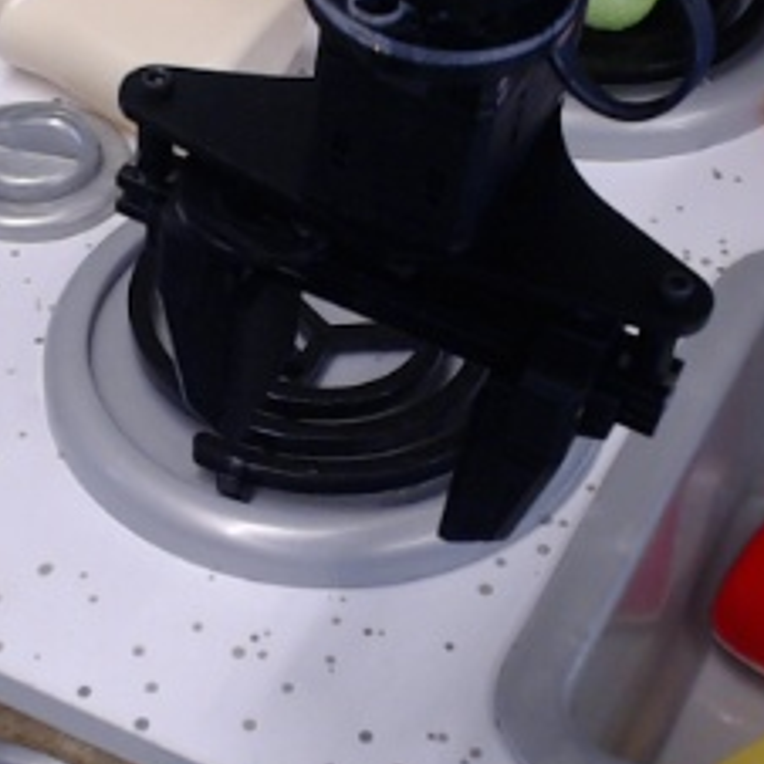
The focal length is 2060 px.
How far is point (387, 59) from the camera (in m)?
0.287
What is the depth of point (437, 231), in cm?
31.8
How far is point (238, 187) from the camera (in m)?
0.353
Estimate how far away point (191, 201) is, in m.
0.345
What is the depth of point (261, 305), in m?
0.383
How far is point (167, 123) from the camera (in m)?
0.337
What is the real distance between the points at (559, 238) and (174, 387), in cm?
8.3
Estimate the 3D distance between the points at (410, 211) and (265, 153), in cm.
2.9
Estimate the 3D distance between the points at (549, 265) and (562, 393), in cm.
2.1
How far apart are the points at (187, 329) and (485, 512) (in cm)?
6.1
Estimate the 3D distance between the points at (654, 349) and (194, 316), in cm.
8.0
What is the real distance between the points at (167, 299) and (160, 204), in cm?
1.9
